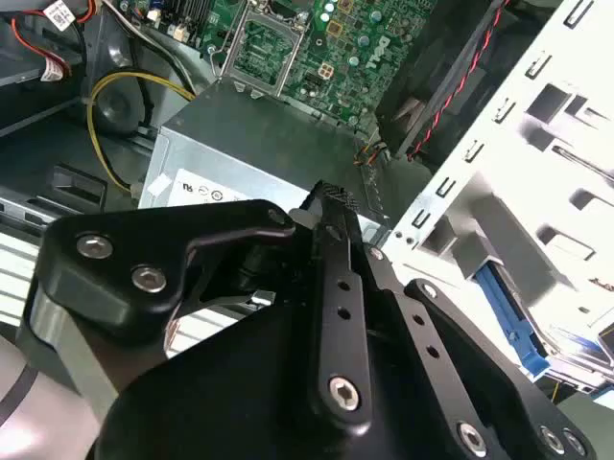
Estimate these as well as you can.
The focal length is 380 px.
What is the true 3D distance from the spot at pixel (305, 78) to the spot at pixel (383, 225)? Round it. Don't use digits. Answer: Sixteen centimetres.
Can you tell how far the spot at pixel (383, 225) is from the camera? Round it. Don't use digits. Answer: Twenty-three centimetres.
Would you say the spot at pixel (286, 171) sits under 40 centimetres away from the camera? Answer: Yes.
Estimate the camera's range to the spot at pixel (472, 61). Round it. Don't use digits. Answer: Seventeen centimetres.
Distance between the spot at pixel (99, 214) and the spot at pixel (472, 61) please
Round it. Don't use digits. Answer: Seventeen centimetres.
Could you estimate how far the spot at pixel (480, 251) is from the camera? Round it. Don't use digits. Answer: Thirty-eight centimetres.
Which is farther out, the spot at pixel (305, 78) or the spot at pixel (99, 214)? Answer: The spot at pixel (305, 78).
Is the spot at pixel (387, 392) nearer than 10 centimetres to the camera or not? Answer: Yes.
